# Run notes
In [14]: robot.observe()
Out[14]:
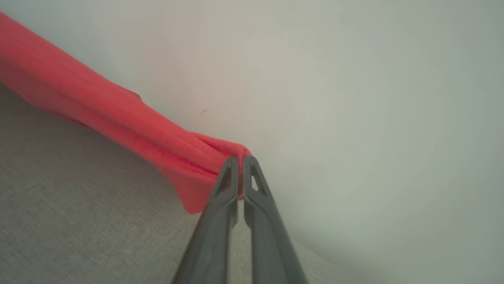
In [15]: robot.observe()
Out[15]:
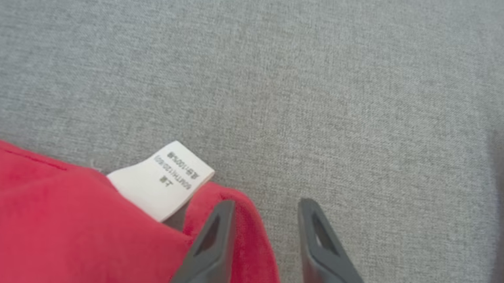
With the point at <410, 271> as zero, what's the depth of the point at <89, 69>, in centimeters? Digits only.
2.2
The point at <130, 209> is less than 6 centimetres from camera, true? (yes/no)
No.
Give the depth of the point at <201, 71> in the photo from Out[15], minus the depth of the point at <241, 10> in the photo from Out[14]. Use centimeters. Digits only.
-13.4
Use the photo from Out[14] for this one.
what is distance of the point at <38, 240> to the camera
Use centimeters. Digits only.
14.4
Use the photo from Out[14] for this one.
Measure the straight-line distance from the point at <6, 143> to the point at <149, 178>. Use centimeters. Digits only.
12.9
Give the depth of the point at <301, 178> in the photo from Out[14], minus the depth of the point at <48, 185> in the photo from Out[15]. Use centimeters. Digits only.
22.8
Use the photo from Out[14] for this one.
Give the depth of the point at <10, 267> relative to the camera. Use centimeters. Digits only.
12.6
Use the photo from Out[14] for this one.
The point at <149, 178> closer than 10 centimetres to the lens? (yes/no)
No.
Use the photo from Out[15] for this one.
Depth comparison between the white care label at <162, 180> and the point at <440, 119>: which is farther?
point at <440, 119>
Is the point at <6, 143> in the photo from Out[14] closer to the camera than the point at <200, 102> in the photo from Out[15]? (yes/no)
No.
